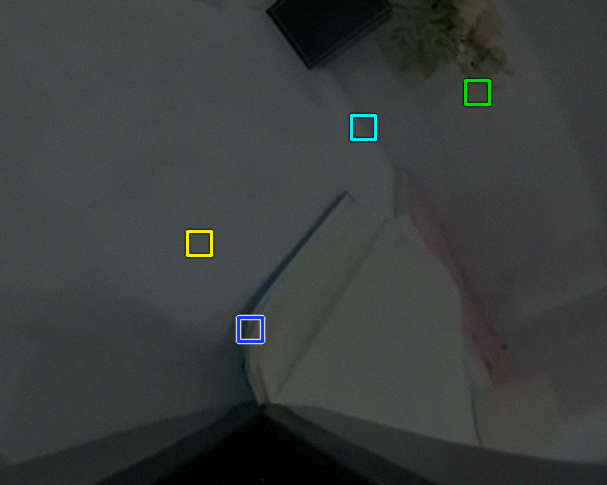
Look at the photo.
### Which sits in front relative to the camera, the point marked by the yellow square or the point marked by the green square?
the point marked by the yellow square

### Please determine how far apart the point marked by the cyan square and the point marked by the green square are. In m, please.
about 0.191 meters

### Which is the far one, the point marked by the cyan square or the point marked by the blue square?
the point marked by the cyan square

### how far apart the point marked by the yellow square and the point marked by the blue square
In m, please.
about 0.040 meters

